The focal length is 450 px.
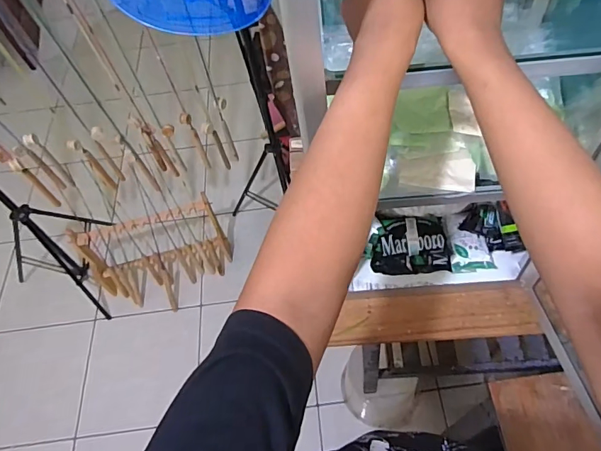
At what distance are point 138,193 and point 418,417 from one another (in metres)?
1.117

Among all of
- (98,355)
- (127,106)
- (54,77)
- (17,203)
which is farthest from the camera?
(98,355)

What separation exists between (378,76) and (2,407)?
179.0cm

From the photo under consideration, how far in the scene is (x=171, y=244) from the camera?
5.281 feet

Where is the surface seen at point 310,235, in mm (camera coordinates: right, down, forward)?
(8, 7, 344)

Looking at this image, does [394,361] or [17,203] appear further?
[17,203]

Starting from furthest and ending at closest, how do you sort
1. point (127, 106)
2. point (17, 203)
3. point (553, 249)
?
point (17, 203)
point (127, 106)
point (553, 249)

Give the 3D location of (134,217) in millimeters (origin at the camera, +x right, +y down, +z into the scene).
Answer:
(-539, -28, 1487)

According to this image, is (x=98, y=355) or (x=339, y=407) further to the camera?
(x=98, y=355)

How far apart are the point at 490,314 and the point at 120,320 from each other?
134.1 centimetres

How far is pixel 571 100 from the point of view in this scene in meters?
0.583

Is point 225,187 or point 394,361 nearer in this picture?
point 394,361

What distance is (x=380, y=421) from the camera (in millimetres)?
1409

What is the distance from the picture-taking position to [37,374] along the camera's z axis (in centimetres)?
166.4

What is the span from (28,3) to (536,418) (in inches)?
48.19

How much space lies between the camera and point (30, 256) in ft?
5.353

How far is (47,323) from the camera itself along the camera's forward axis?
5.698ft

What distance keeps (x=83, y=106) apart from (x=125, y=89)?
0.430ft

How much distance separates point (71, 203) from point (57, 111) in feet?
1.123

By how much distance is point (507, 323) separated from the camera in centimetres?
73.0

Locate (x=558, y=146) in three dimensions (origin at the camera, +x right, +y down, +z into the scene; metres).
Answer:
(0.193, -0.059, 0.324)

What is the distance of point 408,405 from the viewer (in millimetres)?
1379

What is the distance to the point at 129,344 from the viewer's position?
1645 mm
